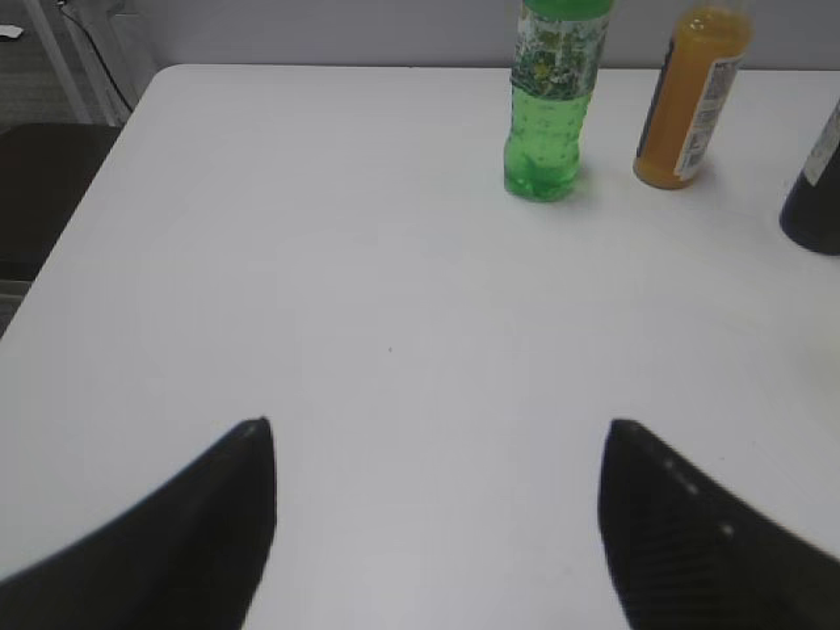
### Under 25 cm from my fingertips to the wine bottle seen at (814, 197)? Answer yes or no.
No.

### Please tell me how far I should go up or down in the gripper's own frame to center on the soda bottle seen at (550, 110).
Should be 3.5 cm up.

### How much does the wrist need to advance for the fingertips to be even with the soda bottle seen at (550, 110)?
I'd say 34.6 cm.

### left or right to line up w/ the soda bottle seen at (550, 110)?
Right, as far as I can tell.

